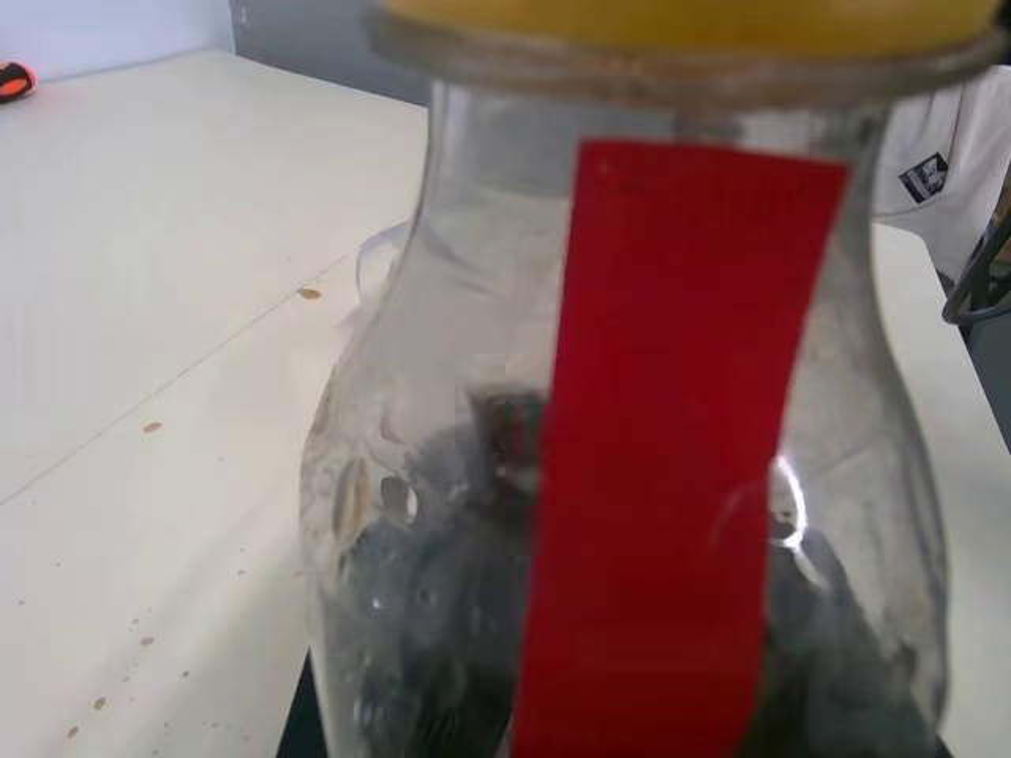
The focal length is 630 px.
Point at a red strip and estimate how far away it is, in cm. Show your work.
Position in the image: (697, 245)
Opposite edges: (549, 444), (768, 471)
Apparent size = sqrt((768 - 549)**2 + (471 - 444)**2) = 221 px
True size ~ 2.5 cm
Distance from the camera = focal length * true size / apparent size = 630 * 2.5 / 221 = 7.1 cm
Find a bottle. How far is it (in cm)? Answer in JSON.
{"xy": [620, 506], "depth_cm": 6.9}
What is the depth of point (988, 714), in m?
0.21
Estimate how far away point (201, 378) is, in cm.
28.2
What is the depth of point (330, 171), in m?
0.48
